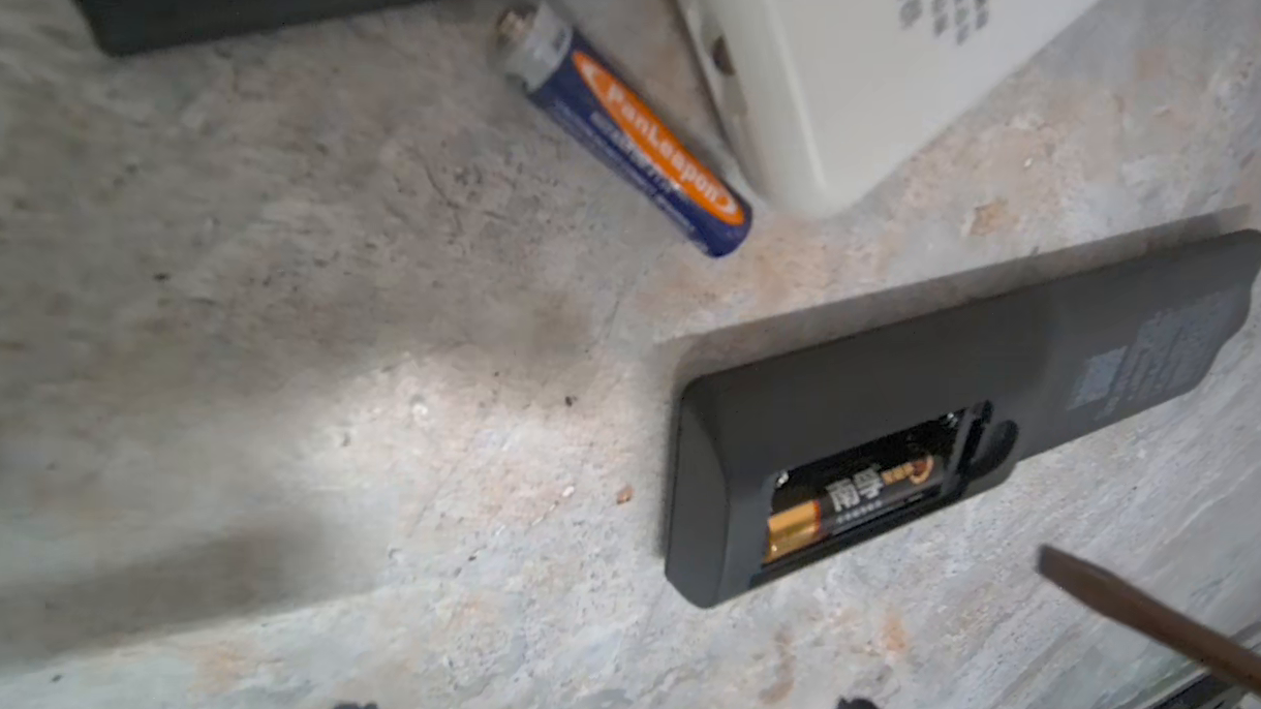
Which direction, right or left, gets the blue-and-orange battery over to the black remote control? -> Right.
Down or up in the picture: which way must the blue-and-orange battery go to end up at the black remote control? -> Down.
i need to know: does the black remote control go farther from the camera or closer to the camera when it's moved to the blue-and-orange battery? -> Closer.
